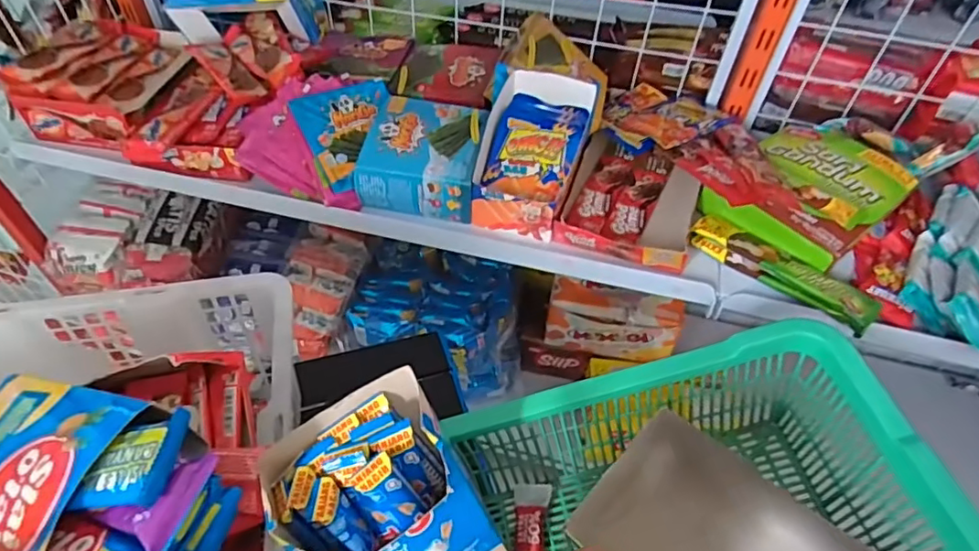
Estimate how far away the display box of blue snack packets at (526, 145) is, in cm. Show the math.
Opposite edges: (551, 73), (511, 233)
Real span: about 18.7 cm
Span in the image = sqrt((551 - 511)^2 + (233 - 73)^2) = 165 px
Focal length: about 580 px
Depth = focal length * real span / span in the image = 580 * 18.7 / 165 = 65.7 cm
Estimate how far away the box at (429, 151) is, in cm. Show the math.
Opposite edges: (358, 155), (473, 174)
Real span: about 13.4 cm
Span in the image = sqrt((473 - 358)^2 + (174 - 155)^2) = 117 px
Depth = focal length * real span / span in the image = 580 * 13.4 / 117 = 66.4 cm
